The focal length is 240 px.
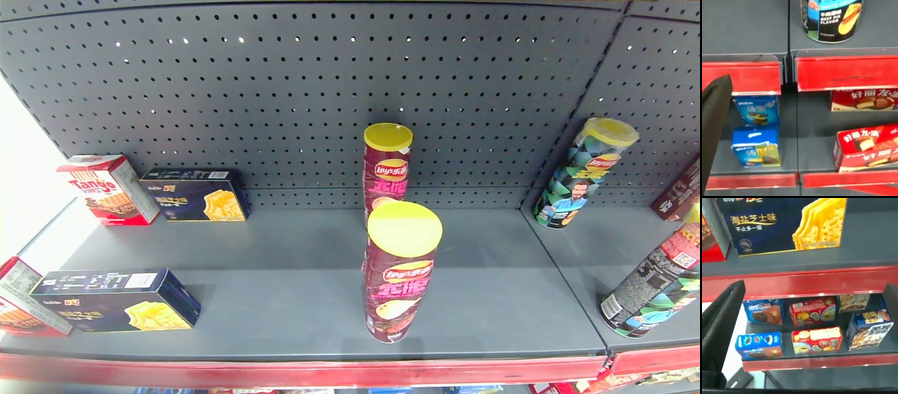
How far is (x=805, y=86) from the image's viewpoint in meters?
0.288

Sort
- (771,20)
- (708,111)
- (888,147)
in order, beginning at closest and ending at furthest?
(708,111) < (771,20) < (888,147)

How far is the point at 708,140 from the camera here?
9.5cm

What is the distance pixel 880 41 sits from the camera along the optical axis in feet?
0.936

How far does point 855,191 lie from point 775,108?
21.85 inches

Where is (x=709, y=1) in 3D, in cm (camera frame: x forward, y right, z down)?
(33.4, -12.6, -13.5)

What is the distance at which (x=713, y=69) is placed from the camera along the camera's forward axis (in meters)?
0.277

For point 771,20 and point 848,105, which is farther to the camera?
point 848,105

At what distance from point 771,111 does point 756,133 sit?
8.5 cm

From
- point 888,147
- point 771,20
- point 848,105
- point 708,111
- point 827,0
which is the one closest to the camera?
point 708,111

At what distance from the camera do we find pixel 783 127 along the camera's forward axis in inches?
26.97

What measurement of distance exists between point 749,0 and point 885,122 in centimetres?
51.4

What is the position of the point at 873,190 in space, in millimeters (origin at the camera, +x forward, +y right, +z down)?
(933, 289, 361)

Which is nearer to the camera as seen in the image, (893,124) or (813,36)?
(813,36)

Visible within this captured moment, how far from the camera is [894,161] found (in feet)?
1.967

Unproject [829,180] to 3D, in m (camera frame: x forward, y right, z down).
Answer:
(0.619, 0.078, 0.212)

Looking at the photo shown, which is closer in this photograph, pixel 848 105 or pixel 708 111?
pixel 708 111

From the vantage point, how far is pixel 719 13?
0.318 meters

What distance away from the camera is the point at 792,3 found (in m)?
0.331

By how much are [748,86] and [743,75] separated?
1.6 cm

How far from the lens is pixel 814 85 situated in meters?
0.289

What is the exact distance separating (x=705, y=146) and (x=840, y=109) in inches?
24.84

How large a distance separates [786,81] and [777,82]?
1.7cm
